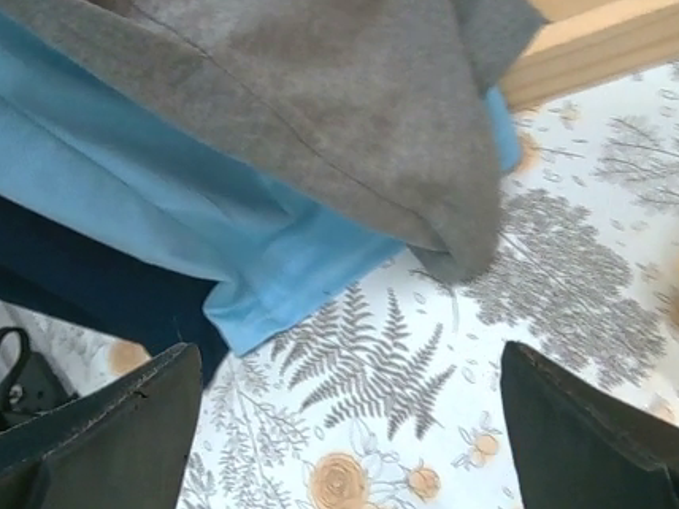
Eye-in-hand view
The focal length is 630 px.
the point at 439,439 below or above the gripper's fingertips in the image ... below
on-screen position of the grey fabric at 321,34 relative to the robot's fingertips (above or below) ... above
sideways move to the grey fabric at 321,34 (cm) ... 1.5 left
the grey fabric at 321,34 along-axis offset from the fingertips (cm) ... 17.5
